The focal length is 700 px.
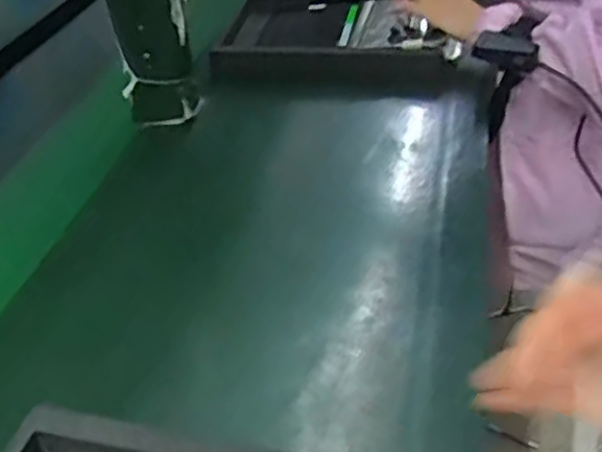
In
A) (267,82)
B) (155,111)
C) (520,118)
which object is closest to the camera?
(155,111)

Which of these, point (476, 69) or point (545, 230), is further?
point (545, 230)

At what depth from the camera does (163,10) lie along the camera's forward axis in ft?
2.332

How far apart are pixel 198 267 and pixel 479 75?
454 mm

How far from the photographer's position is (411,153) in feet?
2.489

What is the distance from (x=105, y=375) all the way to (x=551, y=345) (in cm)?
83.1

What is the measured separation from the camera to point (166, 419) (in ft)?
3.512

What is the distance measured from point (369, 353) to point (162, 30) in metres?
0.416

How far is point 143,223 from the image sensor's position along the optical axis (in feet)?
3.146

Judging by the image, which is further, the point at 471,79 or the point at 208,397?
the point at 208,397

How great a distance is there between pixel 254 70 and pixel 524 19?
0.328 meters

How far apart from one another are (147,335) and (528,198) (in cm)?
59.4

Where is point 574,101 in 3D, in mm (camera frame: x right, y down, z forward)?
(319, -145, 831)

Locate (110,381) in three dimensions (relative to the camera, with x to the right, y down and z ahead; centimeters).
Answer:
(-29.1, 23.7, 104.6)

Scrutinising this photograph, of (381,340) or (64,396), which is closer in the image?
(381,340)

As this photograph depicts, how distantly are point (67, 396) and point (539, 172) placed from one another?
0.767m

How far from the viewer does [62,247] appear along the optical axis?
3.214ft

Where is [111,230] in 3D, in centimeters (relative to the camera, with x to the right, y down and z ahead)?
(-26.7, 0.6, 96.5)

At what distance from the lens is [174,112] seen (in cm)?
78.3

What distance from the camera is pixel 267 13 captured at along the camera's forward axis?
106.4 cm

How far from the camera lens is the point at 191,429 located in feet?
3.530

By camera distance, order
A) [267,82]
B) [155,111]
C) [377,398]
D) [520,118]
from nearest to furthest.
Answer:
[377,398], [155,111], [267,82], [520,118]

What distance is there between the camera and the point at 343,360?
516 millimetres
